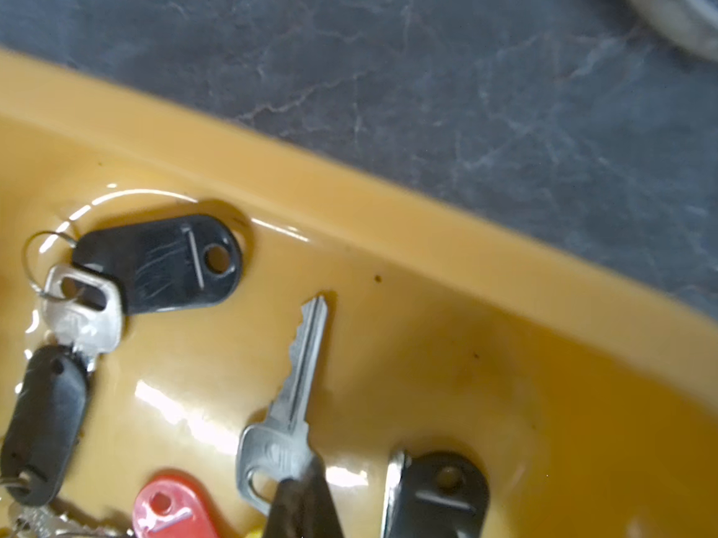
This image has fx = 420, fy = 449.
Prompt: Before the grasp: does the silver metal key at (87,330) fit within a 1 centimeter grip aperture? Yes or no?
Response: No

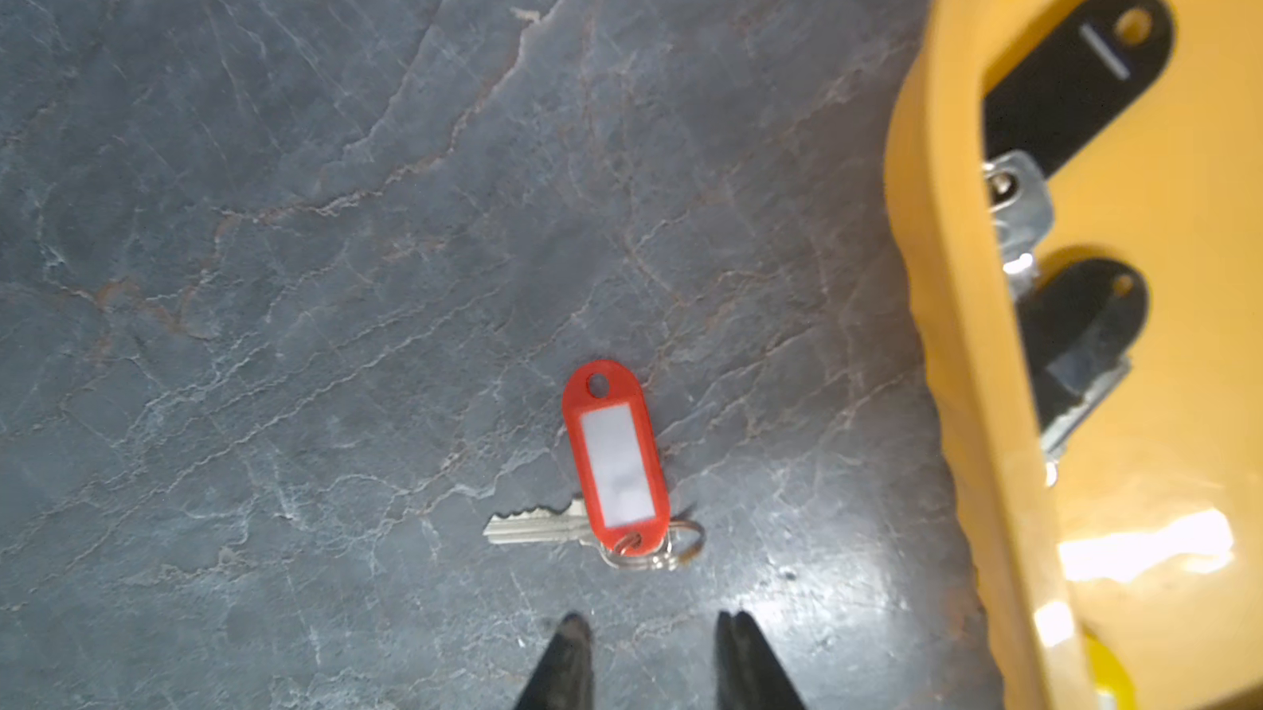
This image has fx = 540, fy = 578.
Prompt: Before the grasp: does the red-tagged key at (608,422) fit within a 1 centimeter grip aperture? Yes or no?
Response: No

